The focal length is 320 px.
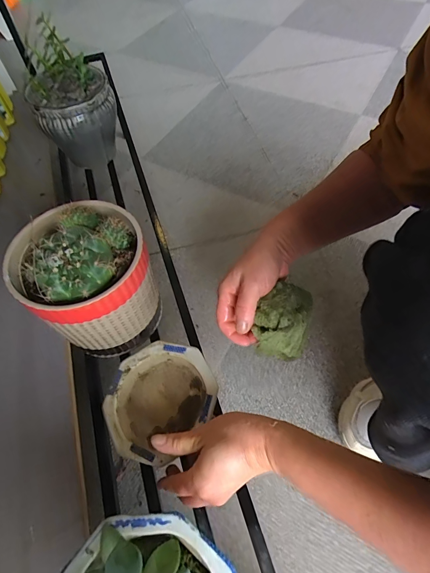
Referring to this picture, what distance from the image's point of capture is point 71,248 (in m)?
0.305

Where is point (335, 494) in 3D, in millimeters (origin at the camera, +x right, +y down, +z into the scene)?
(89, 154, 238)

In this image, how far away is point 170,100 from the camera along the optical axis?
0.918 m

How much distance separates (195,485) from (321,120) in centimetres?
87.6

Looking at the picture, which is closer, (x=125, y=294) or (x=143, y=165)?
(x=125, y=294)

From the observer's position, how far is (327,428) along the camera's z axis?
455mm

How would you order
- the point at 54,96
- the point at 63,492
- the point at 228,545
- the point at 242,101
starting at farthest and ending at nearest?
the point at 242,101 > the point at 54,96 > the point at 228,545 > the point at 63,492

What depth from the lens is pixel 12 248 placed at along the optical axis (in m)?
0.337

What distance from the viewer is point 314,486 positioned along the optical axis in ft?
0.811

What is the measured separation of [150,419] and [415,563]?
0.836 feet

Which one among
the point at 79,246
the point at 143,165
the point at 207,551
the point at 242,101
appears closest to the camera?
the point at 207,551

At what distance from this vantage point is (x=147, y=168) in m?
0.745

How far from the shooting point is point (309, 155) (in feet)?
2.538

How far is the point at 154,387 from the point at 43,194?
0.412m

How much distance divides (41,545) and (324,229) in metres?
0.434

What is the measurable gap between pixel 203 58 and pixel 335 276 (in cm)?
82.1

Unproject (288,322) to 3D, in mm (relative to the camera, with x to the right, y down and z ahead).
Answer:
(75, 36, 325)

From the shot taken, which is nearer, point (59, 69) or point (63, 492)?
point (63, 492)

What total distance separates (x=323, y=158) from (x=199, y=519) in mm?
747

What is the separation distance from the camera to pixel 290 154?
2.558 feet

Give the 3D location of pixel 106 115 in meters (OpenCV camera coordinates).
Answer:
(-0.175, -0.278, 0.522)

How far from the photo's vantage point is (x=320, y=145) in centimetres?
79.6

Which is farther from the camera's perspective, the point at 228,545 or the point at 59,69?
the point at 59,69
